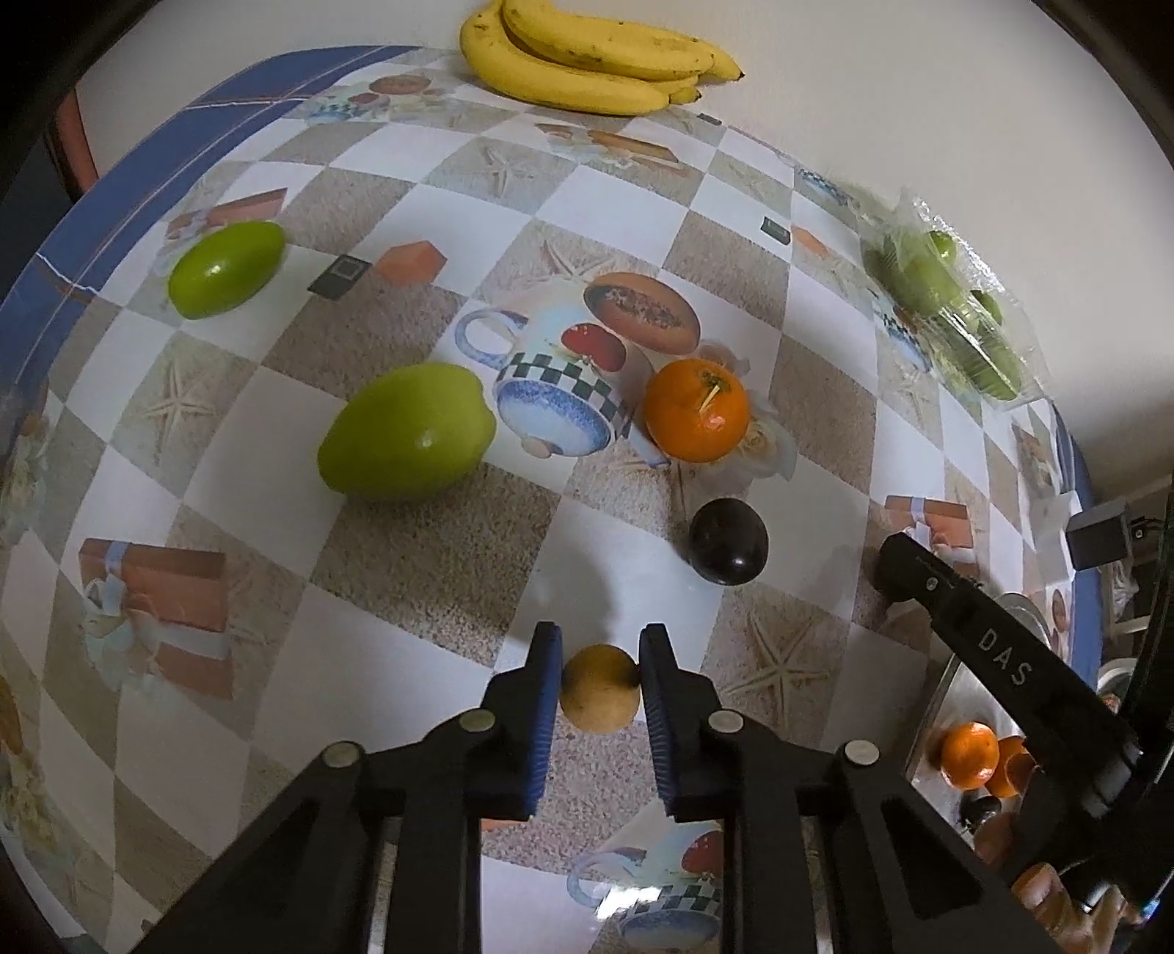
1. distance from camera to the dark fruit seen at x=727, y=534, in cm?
around 14.0cm
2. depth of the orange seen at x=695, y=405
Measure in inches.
around 5.5in
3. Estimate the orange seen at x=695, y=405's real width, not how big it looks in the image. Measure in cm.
around 3.7cm
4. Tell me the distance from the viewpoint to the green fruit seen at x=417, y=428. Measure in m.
around 0.112m
